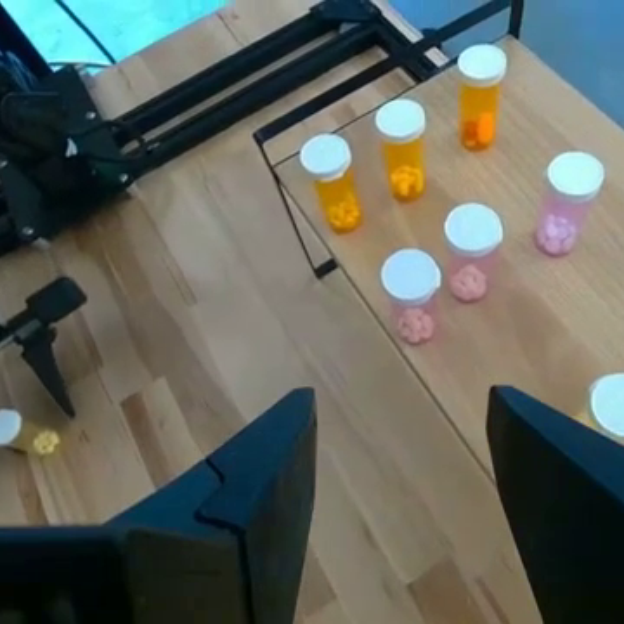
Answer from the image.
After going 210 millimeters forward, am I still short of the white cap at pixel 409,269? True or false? false
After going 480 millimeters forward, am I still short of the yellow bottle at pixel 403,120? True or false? false
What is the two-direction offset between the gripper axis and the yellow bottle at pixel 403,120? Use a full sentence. The alignment correction needed for the yellow bottle at pixel 403,120 in the end effector's frame is 13 millimeters right and 46 millimeters up.
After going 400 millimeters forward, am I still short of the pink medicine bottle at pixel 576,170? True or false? false
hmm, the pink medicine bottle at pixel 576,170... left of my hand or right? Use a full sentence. For alignment with the pink medicine bottle at pixel 576,170, the direction of travel is right.
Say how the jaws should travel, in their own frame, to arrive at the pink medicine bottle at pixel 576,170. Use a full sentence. In the gripper's own frame, the offset from the fingertips to the pink medicine bottle at pixel 576,170 is 95 millimeters right, 24 millimeters up and 183 millimeters forward.
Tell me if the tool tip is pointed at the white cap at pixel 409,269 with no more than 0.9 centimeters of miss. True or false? false
